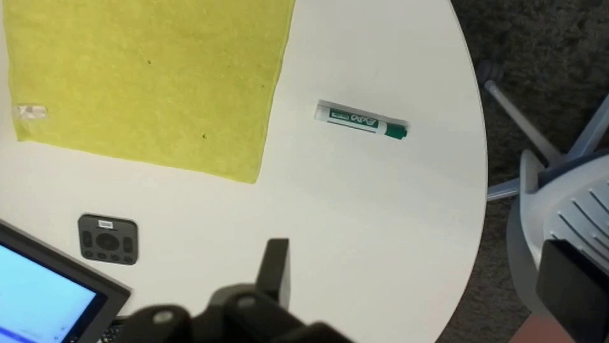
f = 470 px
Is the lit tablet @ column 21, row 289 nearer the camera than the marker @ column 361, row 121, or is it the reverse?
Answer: The marker is nearer.
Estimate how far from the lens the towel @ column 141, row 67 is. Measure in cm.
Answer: 57.8 cm.
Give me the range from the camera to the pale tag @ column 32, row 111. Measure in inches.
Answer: Its depth is about 24.2 in.
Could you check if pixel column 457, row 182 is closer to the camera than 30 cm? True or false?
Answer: false
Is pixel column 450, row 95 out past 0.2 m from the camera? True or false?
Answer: true
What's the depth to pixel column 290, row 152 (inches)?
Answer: About 24.6 in from the camera.
